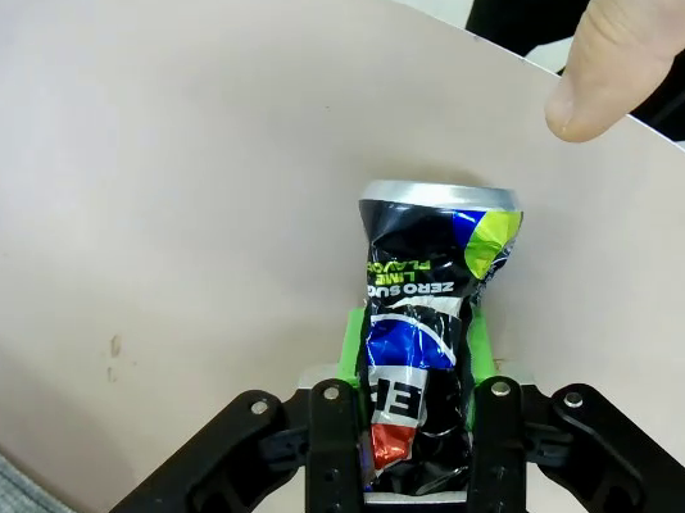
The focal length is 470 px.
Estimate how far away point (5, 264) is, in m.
0.160
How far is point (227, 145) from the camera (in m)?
0.163
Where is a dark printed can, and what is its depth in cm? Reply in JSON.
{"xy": [441, 237], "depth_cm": 12.4}
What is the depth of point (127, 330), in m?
0.163
